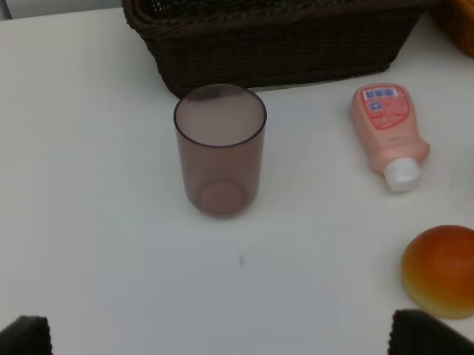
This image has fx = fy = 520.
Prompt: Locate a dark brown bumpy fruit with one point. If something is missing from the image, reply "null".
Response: null

Prompt: Left or right: which way must the jaws travel to line up with the pink tube at column 389, row 132? If something is missing from the image, reply "null".
Response: right

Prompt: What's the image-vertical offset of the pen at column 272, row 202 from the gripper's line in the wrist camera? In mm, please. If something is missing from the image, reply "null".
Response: null

Prompt: Ignoring left-right and up-down, how far ahead of the fingers along the gripper's pointing direction is the red-orange fruit? In mm, please. If something is missing from the image, reply "null".
Response: roughly 201 millimetres

Prompt: Where in the image do you see the mauve cup, and how far from the camera (in mm)? If something is missing from the image, reply "null".
Response: column 220, row 150, 359 millimetres

